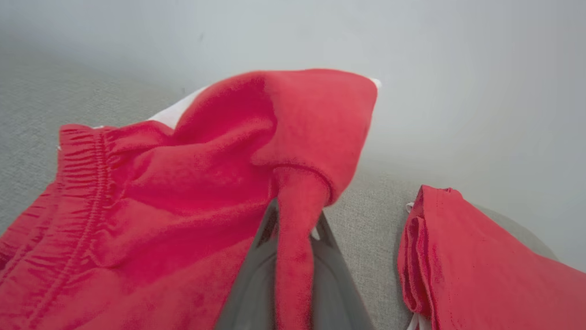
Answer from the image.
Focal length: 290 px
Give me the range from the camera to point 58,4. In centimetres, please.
44.2 centimetres
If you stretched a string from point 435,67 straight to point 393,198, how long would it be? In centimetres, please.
21.3 centimetres
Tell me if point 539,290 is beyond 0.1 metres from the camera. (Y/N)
Y
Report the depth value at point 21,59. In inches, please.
10.9 inches
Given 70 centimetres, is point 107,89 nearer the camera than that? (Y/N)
Y
